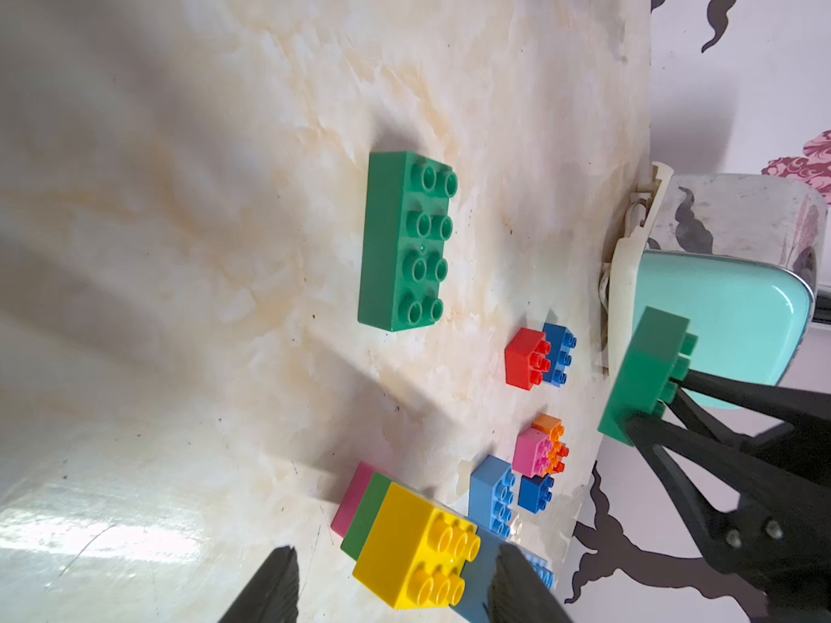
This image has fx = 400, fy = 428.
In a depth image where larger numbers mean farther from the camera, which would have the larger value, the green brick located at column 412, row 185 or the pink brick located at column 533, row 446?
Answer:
The pink brick.
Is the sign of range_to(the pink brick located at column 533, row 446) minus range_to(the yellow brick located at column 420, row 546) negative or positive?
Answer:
Positive.
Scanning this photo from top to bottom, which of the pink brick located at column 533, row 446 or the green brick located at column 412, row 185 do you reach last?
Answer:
The pink brick.
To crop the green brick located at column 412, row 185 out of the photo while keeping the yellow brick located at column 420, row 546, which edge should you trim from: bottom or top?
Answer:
Top.
